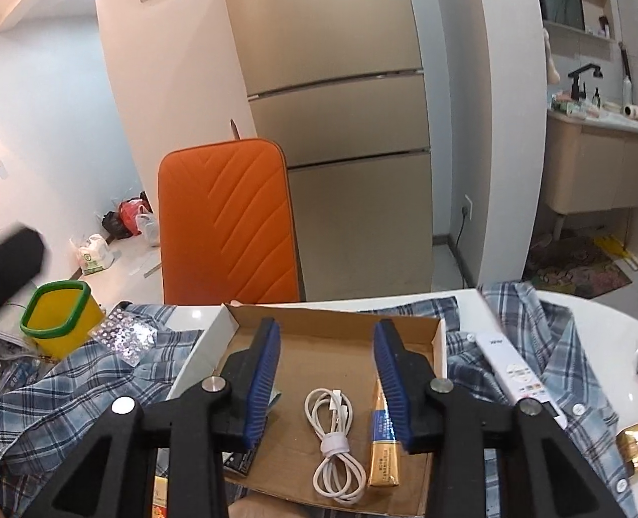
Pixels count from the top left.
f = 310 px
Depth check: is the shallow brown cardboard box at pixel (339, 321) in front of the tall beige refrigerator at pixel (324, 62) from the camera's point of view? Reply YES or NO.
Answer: YES
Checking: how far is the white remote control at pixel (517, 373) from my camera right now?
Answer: The white remote control at pixel (517, 373) sits 22.7 centimetres from the camera.
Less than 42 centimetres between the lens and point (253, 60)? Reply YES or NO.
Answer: NO
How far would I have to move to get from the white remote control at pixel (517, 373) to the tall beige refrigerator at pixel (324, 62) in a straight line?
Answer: The Euclidean distance from the white remote control at pixel (517, 373) to the tall beige refrigerator at pixel (324, 62) measures 84.6 centimetres.
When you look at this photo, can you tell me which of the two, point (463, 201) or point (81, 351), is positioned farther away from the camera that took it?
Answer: Of the pair point (463, 201) and point (81, 351), the one farther out is point (463, 201).
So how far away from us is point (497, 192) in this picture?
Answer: Seen from the camera, point (497, 192) lies at a depth of 99.8 centimetres.
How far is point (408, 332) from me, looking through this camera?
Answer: The camera's distance to point (408, 332) comes out to 29.5 centimetres.
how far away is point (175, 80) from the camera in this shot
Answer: Measured from the camera, point (175, 80) is 121.8 centimetres away.
